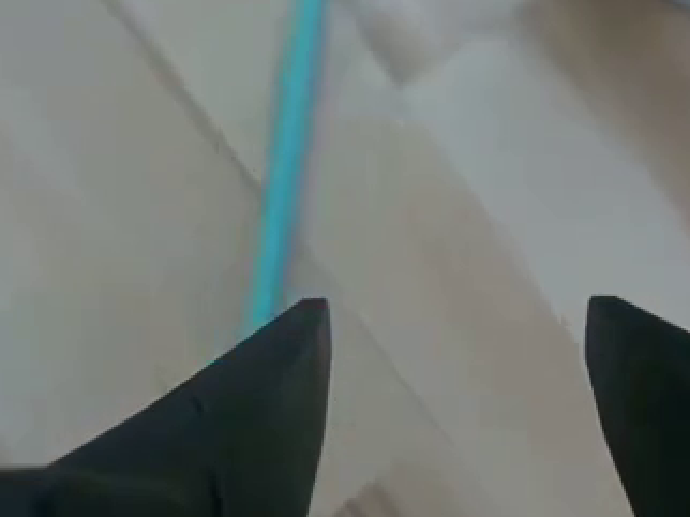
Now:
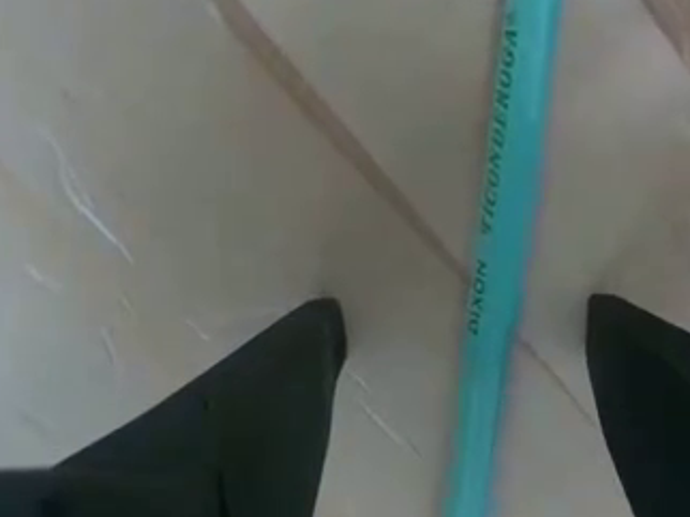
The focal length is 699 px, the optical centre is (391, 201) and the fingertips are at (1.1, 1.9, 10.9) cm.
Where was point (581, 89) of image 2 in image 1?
[335, 97]
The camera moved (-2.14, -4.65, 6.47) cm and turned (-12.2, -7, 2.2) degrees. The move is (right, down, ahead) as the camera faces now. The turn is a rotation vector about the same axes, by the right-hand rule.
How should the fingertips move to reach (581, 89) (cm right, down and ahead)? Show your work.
Match in image 1: (335, 97)
Lens distortion: small
Without the rotation = (335, 97) rotated by (12.2, 7, -2.2) degrees = (413, -61)
Parallax in x = 413 - 581 = -168 px
Pixels from centre = 413 - 391 = 22 px
Depth = (focal length * move right - pixels from centre * move ahead) / parallax = (699 * (-2.14) - 22 * 6.47) / (-168) = (-1495.86 - 142.34) / (-168) = -1638.2 / (-168) = 9.8 cm
Right of the camera = (x - centre x) * depth / focal length = (581 - 391) * 9.8 / 699 = 2.7 cm
Down from the camera = (y - centre y) * depth / focal length = (89 - 201) * 9.8 / 699 = -1.6 cm
Offset = (right, down, depth) - fingertips = (2.7, -1.6, 9.8) - (1.1, 1.9, 10.9) = (1.6, -3.5, -1.1) cm
Between the fingers? no
